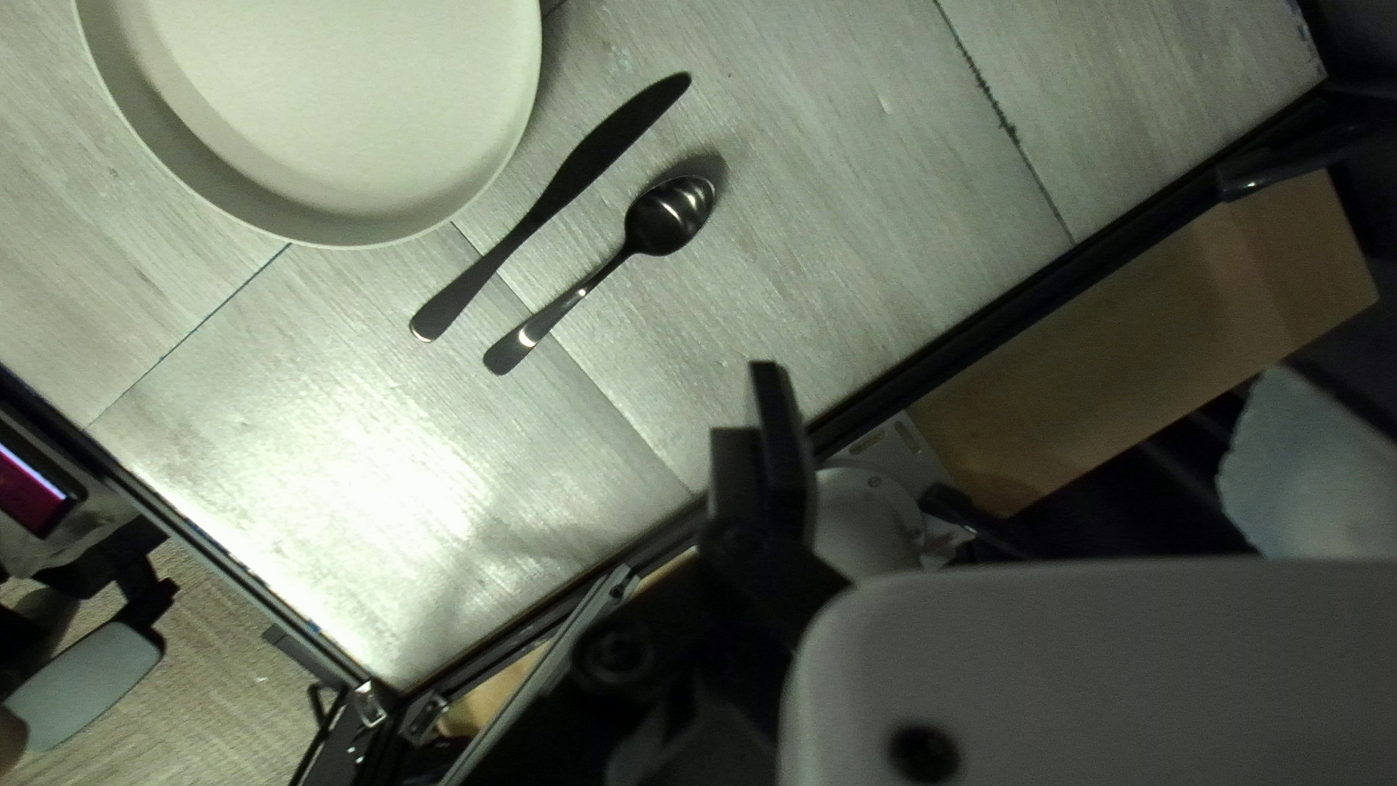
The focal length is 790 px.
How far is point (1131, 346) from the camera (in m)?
0.538
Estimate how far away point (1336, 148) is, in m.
0.446
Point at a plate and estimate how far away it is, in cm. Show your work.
Position in the image: (315, 100)
Endpoints: (129, 123), (526, 123)
Apparent size = 526 - 129 = 397 px
True size ~ 22.7 cm
Depth = focal length * true size / apparent size = 790 * 22.7 / 397 = 45.2 cm
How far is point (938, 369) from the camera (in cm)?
52.7
